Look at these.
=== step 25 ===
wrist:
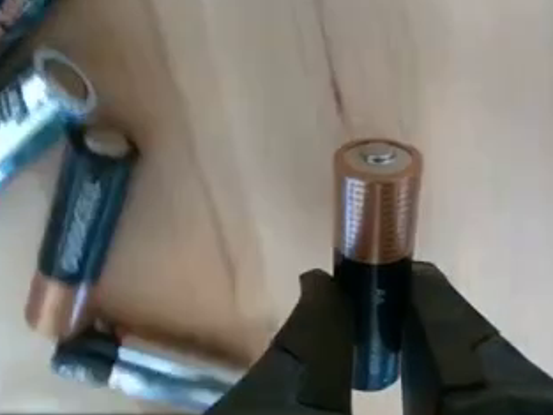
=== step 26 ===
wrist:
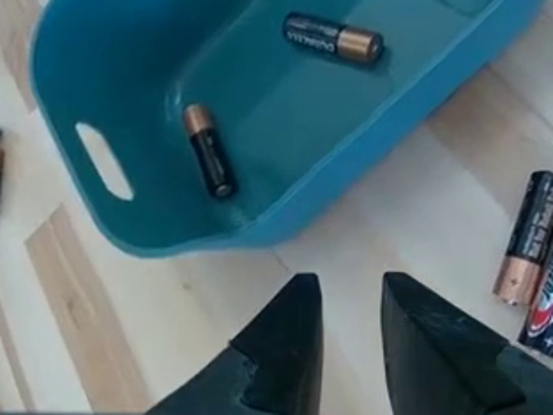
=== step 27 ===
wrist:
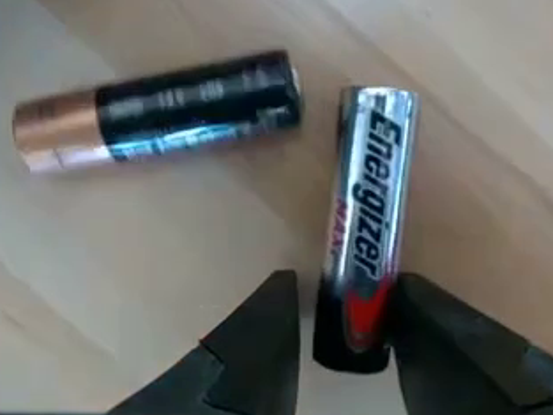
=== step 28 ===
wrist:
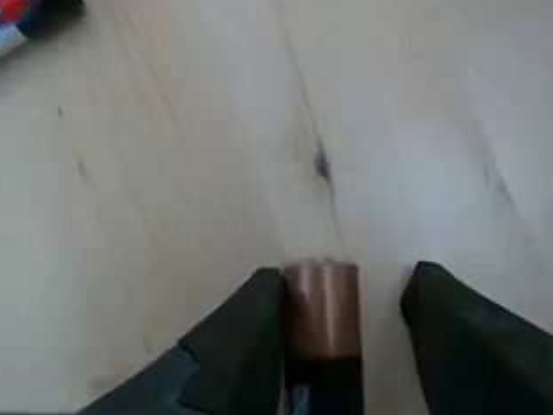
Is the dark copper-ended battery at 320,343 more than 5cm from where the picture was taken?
yep
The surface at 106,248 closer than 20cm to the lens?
yep
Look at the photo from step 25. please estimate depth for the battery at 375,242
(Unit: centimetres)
around 9.0cm
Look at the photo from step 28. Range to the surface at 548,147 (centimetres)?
around 10.1cm
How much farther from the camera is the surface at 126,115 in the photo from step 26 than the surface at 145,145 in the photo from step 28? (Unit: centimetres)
18.6cm
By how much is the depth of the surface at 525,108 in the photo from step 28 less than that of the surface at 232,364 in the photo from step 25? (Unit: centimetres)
4.6cm
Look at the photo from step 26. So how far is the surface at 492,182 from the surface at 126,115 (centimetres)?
around 17.6cm
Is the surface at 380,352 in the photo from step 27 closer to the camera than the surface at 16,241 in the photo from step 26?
yep
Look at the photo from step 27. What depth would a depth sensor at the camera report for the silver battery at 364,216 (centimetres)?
around 9.3cm
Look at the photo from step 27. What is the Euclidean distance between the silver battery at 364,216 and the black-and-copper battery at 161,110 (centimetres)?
around 3.9cm
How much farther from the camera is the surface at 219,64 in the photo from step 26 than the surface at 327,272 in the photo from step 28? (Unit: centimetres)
20.9cm
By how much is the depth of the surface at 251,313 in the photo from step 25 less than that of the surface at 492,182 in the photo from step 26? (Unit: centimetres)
8.6cm
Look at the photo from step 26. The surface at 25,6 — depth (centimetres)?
around 41.6cm
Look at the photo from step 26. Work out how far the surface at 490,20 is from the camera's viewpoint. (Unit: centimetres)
around 19.2cm
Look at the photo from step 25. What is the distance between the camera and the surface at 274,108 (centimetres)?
around 11.3cm
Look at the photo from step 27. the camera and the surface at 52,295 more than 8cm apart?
yep
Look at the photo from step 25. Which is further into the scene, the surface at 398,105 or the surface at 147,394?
the surface at 147,394
